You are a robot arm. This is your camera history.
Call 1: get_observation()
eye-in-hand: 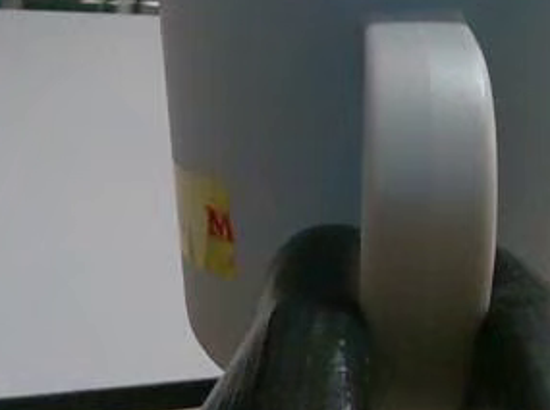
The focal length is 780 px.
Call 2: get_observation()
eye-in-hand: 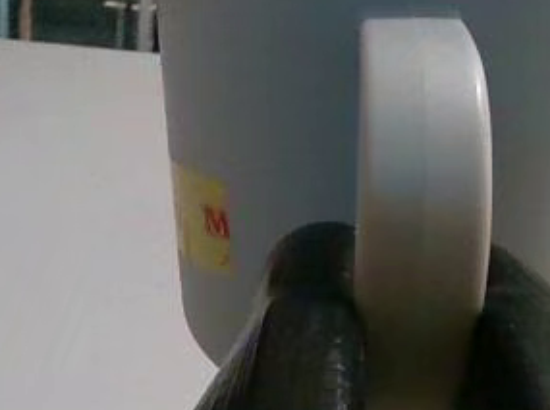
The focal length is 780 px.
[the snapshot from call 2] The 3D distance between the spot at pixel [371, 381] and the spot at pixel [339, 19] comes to 5 centimeters.
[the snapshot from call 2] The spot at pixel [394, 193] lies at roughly 7 centimeters from the camera.
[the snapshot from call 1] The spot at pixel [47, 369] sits 30 centimeters from the camera.
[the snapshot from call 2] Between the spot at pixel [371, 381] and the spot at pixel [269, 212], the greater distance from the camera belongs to the spot at pixel [269, 212].
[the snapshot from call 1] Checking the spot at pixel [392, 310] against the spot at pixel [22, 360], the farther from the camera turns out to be the spot at pixel [22, 360].
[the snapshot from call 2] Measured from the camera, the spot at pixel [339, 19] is 10 centimeters away.
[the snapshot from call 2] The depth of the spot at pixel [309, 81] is 10 centimeters.
